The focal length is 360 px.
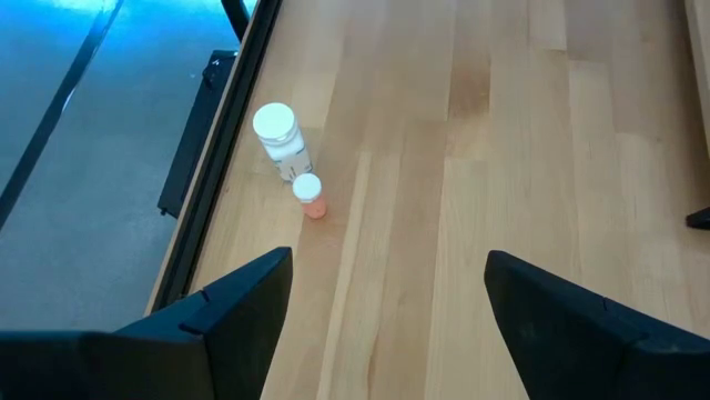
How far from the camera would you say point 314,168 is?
0.404 metres

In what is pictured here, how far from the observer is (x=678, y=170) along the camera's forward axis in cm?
38.2

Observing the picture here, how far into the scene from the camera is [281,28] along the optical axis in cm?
48.4

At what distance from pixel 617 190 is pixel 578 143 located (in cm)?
6.4

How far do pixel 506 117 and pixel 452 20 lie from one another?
16.2 cm

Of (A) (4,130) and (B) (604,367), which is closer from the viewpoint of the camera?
(B) (604,367)

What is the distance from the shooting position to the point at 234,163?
0.410m

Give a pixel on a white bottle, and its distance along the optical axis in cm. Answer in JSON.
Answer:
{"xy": [280, 138], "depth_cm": 32.7}

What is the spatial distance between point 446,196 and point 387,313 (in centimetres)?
13.8

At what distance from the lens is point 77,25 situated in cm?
167.5

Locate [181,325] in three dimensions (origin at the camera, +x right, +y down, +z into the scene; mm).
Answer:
(-30, 21, 61)

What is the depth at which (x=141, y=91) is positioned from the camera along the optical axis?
150.1 cm

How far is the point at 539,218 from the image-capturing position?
14.58 inches

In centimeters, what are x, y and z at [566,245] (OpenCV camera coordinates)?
(20.9, 4.1, 35.9)

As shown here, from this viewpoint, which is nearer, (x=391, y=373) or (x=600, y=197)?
(x=391, y=373)

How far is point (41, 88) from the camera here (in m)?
1.541

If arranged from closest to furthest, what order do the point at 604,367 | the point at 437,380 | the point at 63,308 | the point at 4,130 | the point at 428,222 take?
the point at 604,367
the point at 437,380
the point at 428,222
the point at 63,308
the point at 4,130

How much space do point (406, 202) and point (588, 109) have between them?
24.5 cm

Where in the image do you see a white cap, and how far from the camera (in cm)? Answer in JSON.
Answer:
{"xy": [308, 197], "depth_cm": 32.5}
